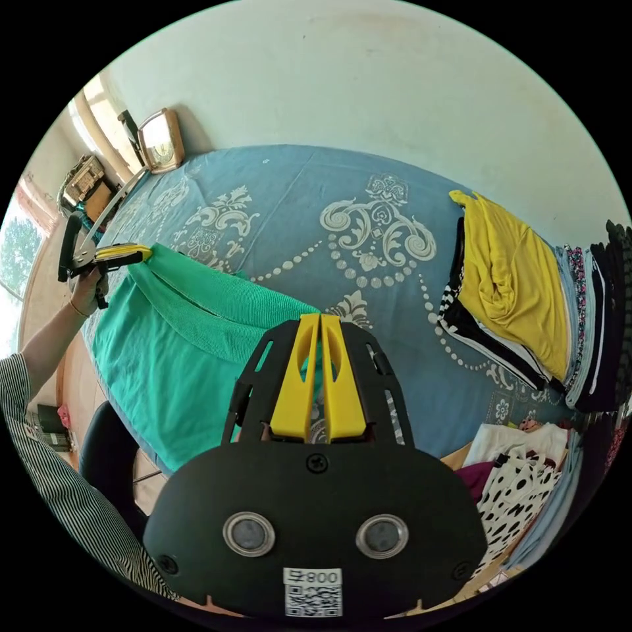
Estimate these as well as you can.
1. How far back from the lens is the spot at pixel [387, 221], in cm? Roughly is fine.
38 cm
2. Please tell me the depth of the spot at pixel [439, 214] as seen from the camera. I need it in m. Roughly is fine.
0.38 m
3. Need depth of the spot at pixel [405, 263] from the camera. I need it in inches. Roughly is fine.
14 in
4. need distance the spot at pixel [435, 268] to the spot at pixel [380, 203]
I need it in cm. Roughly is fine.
22 cm
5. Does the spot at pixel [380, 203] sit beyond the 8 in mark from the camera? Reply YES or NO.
YES
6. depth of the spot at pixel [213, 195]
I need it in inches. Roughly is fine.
19 in
